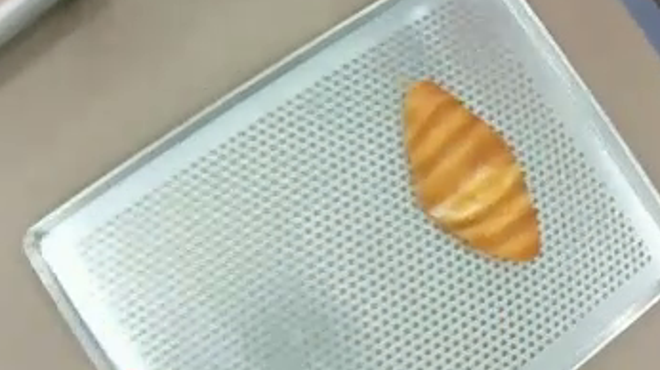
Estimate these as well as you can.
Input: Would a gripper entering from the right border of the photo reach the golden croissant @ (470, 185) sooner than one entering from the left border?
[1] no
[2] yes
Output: [2] yes
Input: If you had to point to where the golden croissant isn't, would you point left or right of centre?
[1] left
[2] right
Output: [1] left
